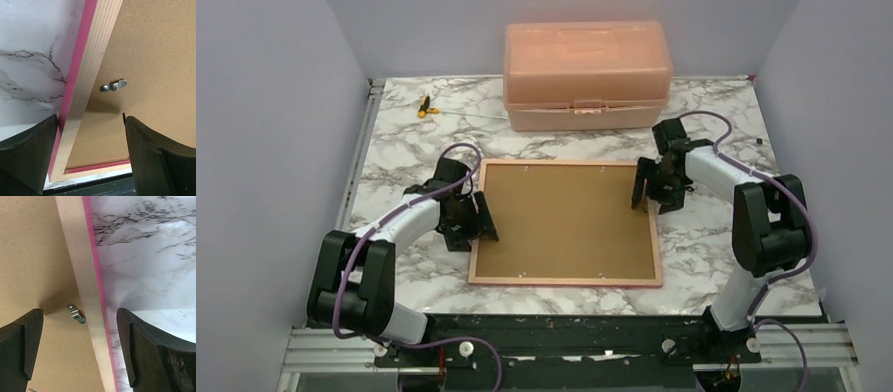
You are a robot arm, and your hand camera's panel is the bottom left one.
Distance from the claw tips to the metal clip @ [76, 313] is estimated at 0.003 meters.
